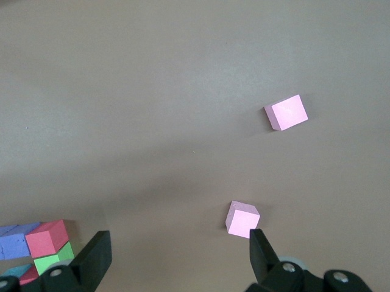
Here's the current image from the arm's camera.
Query: Would moving the gripper 77 cm in its pointing direction leave it still before the tilted pink block at [242, 219]? Reply YES or NO.
Result: NO
Query: What's the sideways correction so the jaws line up with the tilted pink block at [242, 219]? A rough figure will do.
Result: right by 12 cm
